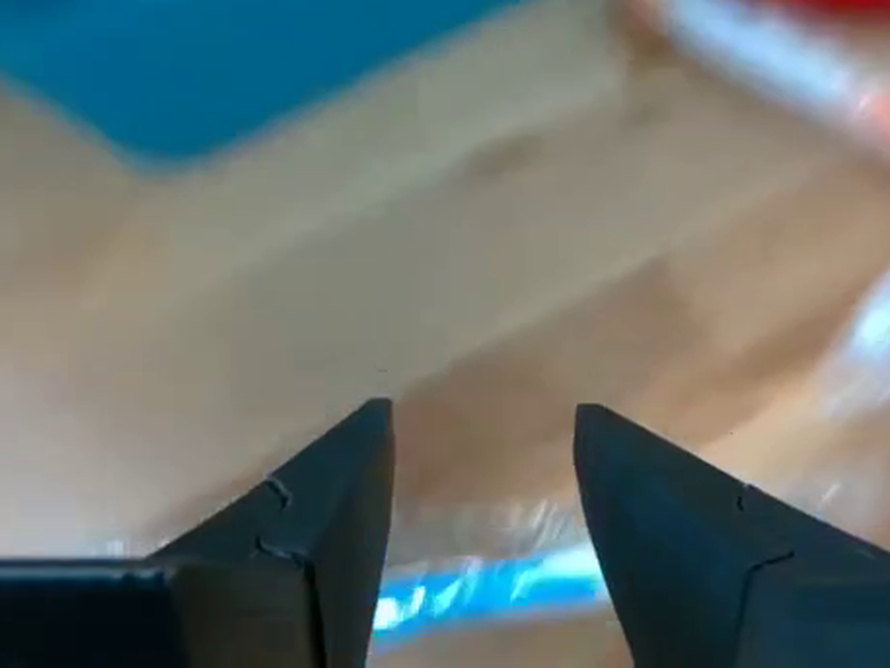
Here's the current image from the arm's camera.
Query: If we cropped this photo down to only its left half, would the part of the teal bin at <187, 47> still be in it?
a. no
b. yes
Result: b
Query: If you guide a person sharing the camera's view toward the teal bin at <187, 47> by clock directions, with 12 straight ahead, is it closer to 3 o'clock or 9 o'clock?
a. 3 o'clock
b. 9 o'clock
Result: b
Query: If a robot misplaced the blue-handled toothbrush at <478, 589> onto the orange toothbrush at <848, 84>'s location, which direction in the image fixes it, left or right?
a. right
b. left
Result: b
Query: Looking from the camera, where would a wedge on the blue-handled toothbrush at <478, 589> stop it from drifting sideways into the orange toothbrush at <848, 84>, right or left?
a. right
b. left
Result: a
